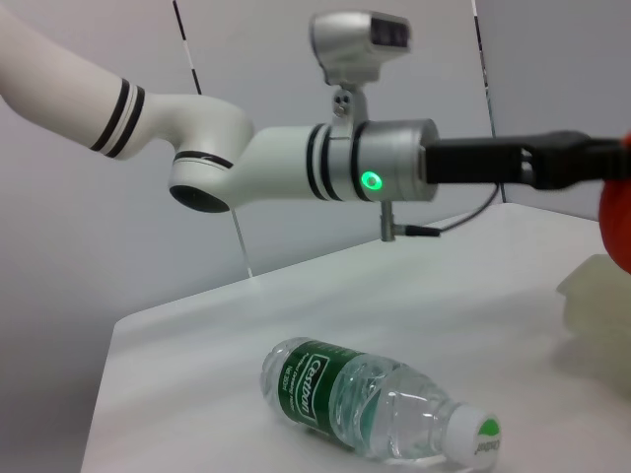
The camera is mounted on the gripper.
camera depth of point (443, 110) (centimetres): 87
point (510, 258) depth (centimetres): 69
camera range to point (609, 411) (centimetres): 38
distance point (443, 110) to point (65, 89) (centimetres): 56
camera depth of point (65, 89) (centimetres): 46
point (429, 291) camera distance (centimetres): 65
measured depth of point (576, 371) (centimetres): 43
